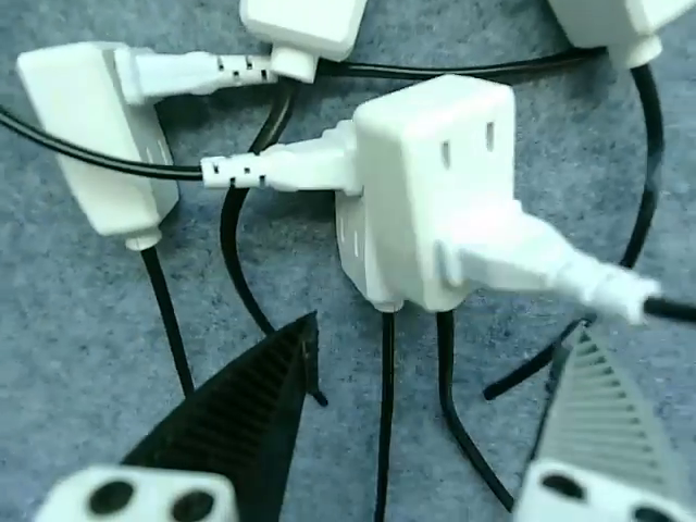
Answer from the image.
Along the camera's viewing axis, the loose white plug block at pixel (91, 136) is 4.6 inches out.
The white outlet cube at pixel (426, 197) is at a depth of 3.9 inches.
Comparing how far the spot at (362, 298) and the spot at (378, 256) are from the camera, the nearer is the spot at (378, 256).
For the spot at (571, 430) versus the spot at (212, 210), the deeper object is the spot at (212, 210).
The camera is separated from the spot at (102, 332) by 6.9 inches.
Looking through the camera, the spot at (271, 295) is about 6.5 inches away.
